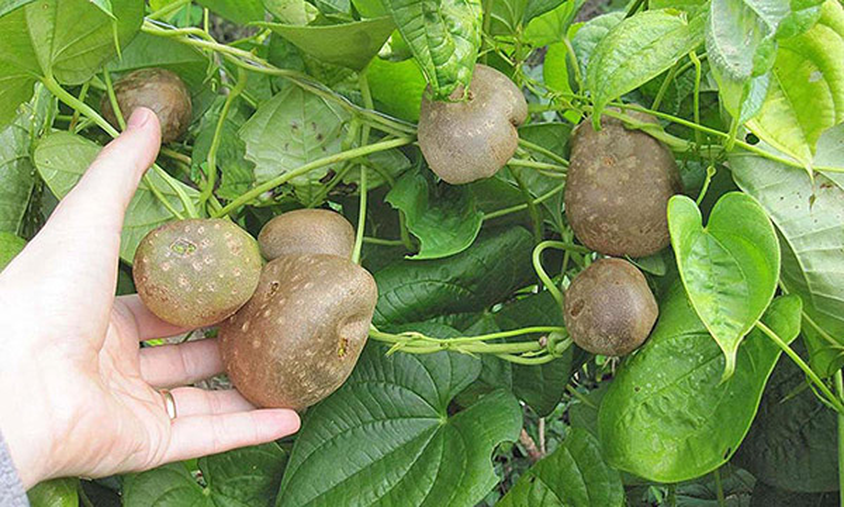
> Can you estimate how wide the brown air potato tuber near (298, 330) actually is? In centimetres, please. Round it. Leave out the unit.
6
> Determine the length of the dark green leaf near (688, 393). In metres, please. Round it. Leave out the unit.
0.12
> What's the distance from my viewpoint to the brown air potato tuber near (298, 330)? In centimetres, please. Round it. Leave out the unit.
65
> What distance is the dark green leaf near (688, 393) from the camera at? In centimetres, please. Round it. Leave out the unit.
66
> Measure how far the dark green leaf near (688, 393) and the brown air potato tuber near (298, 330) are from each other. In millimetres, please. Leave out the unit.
188
